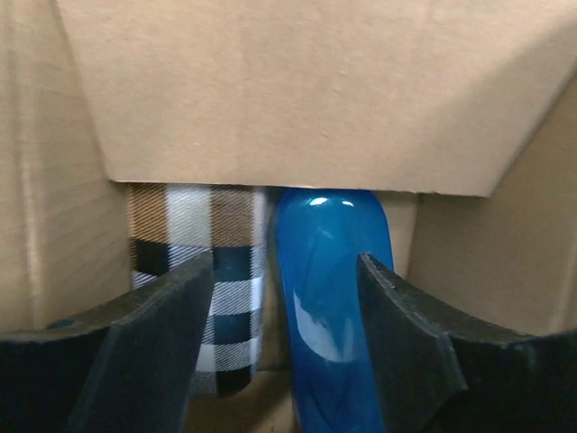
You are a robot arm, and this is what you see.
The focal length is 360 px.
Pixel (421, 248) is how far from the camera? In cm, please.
About 20.6 cm.
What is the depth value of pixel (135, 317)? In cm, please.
About 8.0 cm.
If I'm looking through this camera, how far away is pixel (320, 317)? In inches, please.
About 6.9 in.
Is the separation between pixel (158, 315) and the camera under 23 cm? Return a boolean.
True
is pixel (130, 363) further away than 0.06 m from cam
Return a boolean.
True
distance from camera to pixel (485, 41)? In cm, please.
About 11.7 cm.
